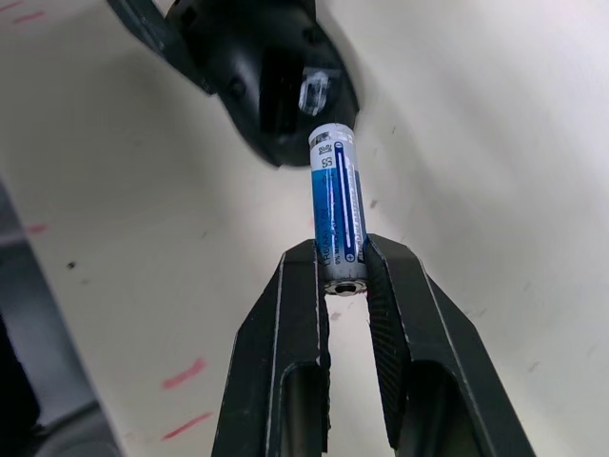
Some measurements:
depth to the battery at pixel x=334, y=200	10 cm
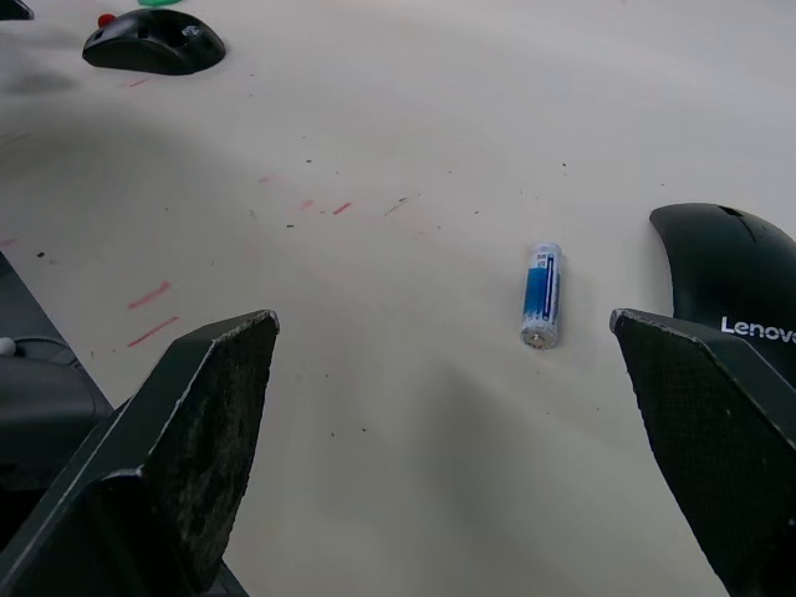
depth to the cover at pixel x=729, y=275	18 cm
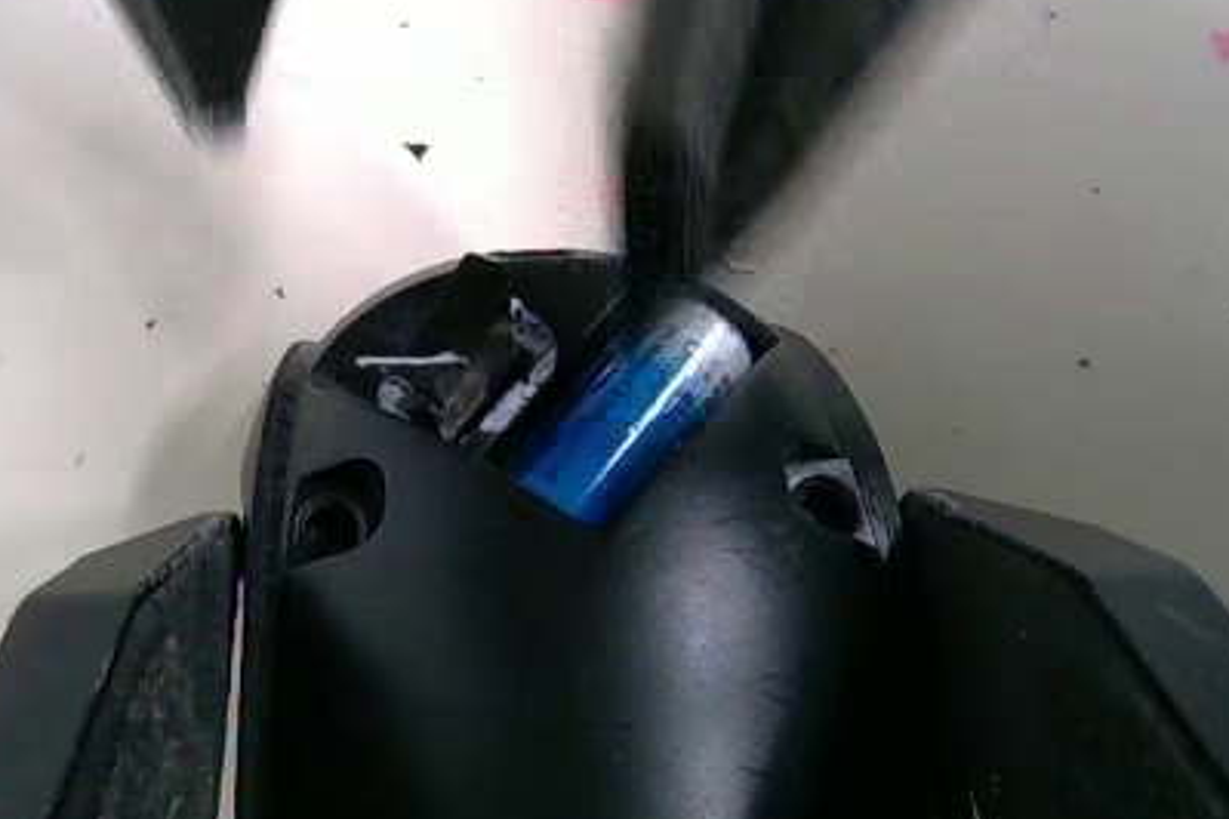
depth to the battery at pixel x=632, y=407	10 cm
